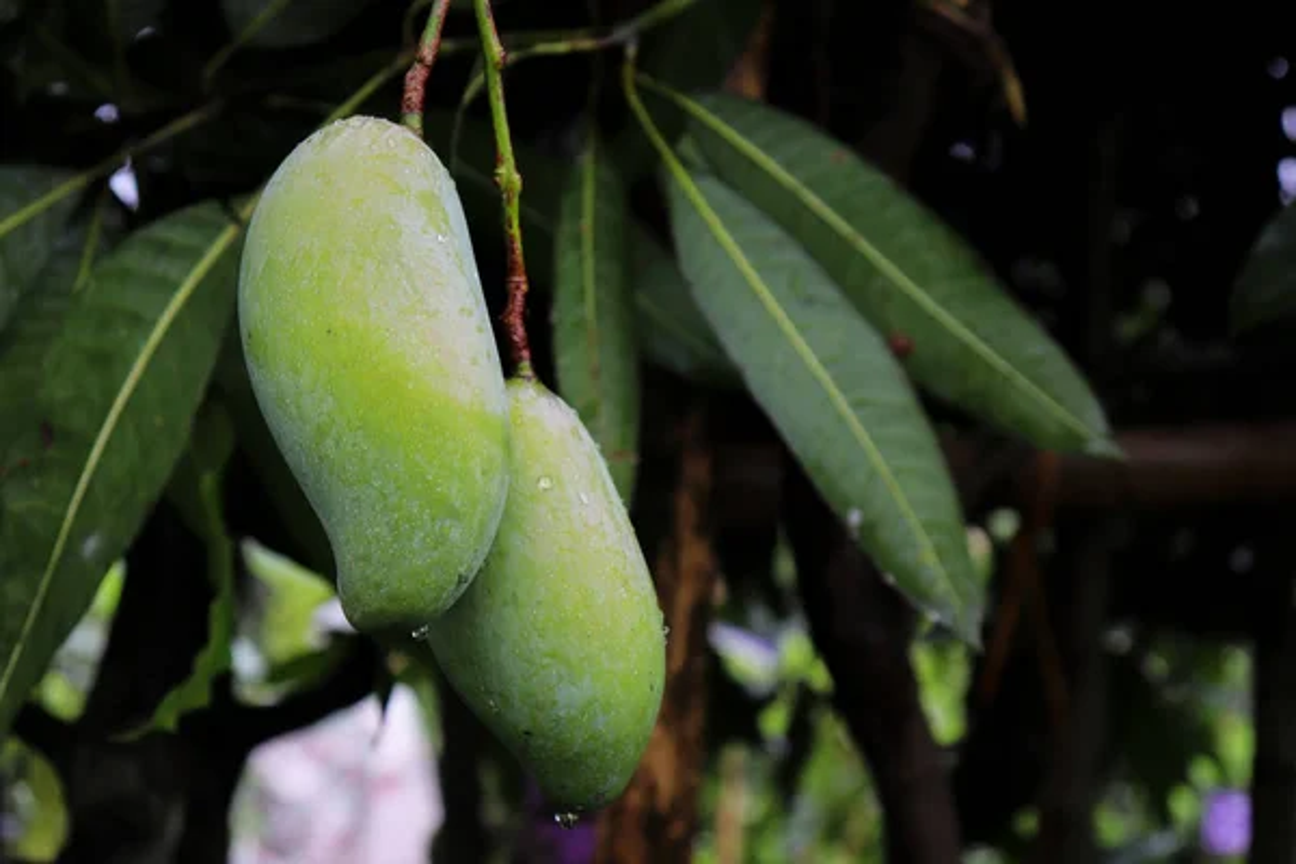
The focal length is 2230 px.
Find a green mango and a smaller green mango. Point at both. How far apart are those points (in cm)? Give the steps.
Green mango: pixel (376, 368), depth ≈ 53.1 cm
Smaller green mango: pixel (558, 616), depth ≈ 56.1 cm
Difference in the image plane ≈ 7.5 cm
Depth difference = 56.1 - 53.1 = 3.0 cm
Total distance = √(difference in the image plane² + depth difference²) = √(7.5² + 3.0²) = 8.1 cm
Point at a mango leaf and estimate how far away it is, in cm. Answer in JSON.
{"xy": [830, 392], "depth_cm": 74.3}
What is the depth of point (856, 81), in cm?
103.7
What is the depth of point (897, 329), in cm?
78.1
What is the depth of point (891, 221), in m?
0.776
